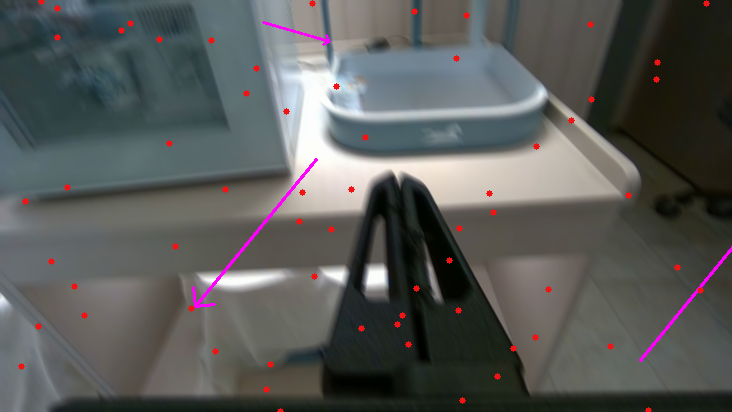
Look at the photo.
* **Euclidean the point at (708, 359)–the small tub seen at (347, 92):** 1427 mm
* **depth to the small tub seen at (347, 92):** 571 mm
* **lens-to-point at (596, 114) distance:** 2208 mm
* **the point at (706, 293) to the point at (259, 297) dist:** 1578 mm
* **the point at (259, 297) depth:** 699 mm
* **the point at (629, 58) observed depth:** 2008 mm
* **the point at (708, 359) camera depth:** 1171 mm
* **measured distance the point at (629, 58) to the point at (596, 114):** 328 mm
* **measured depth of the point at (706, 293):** 1337 mm
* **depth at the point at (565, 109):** 551 mm
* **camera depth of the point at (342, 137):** 546 mm
